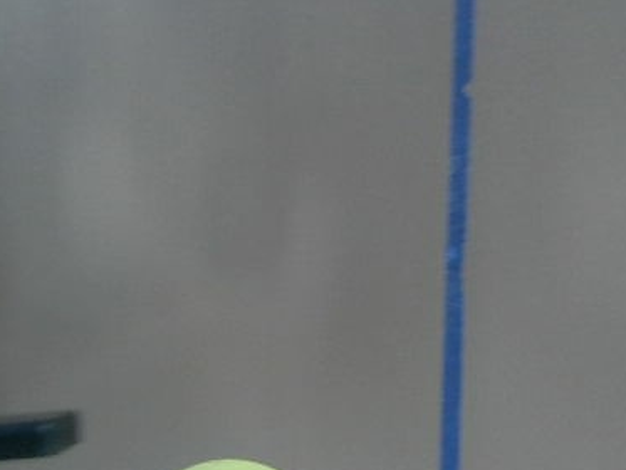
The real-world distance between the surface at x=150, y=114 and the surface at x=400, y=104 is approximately 15 centimeters.
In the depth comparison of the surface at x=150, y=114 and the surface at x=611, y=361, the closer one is the surface at x=611, y=361.
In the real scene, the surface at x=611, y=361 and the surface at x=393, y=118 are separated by 16 centimeters, point to point.
